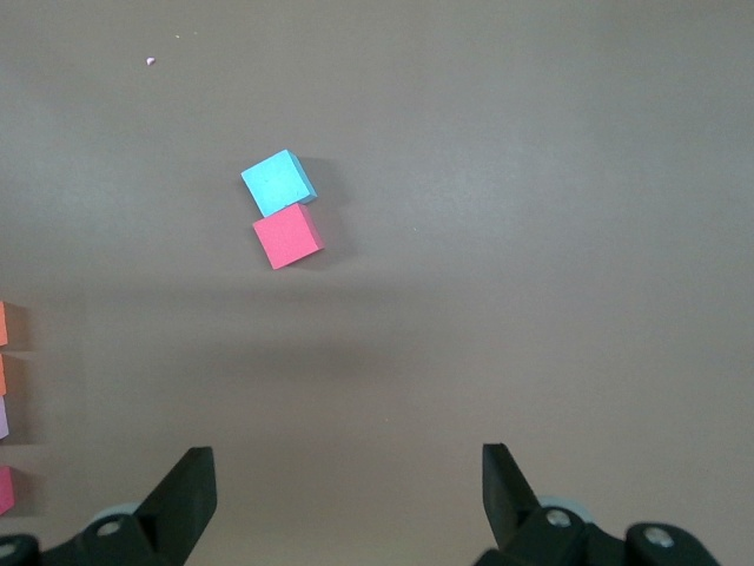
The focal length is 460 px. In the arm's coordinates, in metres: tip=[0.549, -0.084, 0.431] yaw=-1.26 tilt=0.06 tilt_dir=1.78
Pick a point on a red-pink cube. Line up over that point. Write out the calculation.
Red-pink cube: at (289, 236)
Where the gripper would land: (388, 294)
Offset right in the picture ≈ -0.112 m
Offset up in the picture ≈ 0.076 m
Picture right, in the arm's axes = (cos(yaw), sin(yaw)) = (cos(-1.26), sin(-1.26)) = (0.306, -0.952)
Picture up, in the arm's axes = (-sin(yaw), cos(yaw)) = (0.952, 0.306)
Move = offset right * picture right + offset up * picture up = -0.112 * (0.306, -0.952) + 0.076 * (0.952, 0.306) = (0.038, 0.130) m
Goal = tip + move = (0.549, -0.084) + (0.038, 0.130) = (0.587, 0.046) m
Distance to move = sqrt(0.038^2 + 0.130^2) = 0.135 m
Already lined up (within 0.02 m)? 0.135 >= 0.02, so no
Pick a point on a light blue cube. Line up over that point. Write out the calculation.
Light blue cube: at (278, 183)
Where the gripper would land: (388, 294)
Offset right in the picture ≈ -0.123 m
Offset up in the picture ≈ 0.137 m
Picture right, in the arm's axes = (cos(yaw), sin(yaw)) = (cos(-1.26), sin(-1.26)) = (0.306, -0.952)
Picture up, in the arm's axes = (-sin(yaw), cos(yaw)) = (0.952, 0.306)
Move = offset right * picture right + offset up * picture up = -0.123 * (0.306, -0.952) + 0.137 * (0.952, 0.306) = (0.093, 0.159) m
Goal = tip + move = (0.549, -0.084) + (0.093, 0.159) = (0.642, 0.075) m
Distance to move = sqrt(0.093^2 + 0.159^2) = 0.184 m
Already lined up (within 0.02 m)? 0.184 >= 0.02, so no
